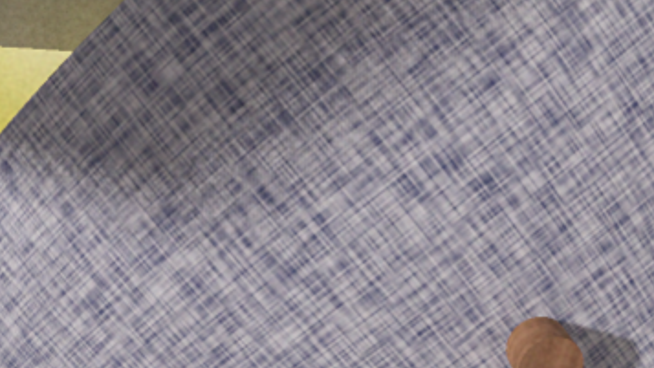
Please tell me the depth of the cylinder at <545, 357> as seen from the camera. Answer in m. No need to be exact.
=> 0.21 m
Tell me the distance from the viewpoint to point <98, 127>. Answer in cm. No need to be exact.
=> 23 cm
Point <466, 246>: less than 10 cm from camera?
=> nope
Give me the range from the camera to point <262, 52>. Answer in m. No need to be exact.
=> 0.22 m
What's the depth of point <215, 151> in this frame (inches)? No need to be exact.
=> 9 in
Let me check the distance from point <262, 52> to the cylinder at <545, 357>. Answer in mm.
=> 159 mm
